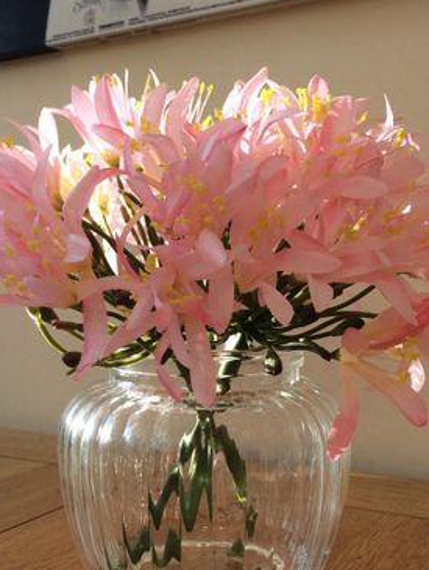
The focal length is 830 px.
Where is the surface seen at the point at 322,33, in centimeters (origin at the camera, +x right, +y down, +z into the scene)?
(13, -30, 102)

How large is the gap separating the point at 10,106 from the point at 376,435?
2.41 feet

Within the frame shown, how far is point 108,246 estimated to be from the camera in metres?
0.50

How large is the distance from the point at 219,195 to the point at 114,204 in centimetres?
9

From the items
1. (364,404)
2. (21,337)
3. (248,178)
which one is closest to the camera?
(248,178)

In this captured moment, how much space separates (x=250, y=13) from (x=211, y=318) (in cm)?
72

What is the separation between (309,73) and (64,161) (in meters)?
0.60

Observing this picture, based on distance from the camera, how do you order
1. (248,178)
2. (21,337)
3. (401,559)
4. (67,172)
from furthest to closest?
(21,337)
(401,559)
(67,172)
(248,178)

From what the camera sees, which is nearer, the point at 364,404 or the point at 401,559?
the point at 401,559

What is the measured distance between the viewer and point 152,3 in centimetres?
109

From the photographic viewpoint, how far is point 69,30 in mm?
1164

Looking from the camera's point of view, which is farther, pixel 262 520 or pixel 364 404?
pixel 364 404

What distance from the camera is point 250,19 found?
106 centimetres

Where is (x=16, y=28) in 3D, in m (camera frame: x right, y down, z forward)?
(-0.29, -0.37, 1.22)

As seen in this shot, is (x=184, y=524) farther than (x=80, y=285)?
Yes

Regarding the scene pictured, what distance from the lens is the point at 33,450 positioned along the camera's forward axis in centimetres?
110

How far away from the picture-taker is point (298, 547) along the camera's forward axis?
532 millimetres

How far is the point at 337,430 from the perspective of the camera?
1.56 feet

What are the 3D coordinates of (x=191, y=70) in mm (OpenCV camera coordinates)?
(-31, -284, 1111)

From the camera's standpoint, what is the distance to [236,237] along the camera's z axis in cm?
43

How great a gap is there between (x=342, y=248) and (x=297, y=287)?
0.16 ft

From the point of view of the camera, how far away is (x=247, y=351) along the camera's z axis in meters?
0.50

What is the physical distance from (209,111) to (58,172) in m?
0.64
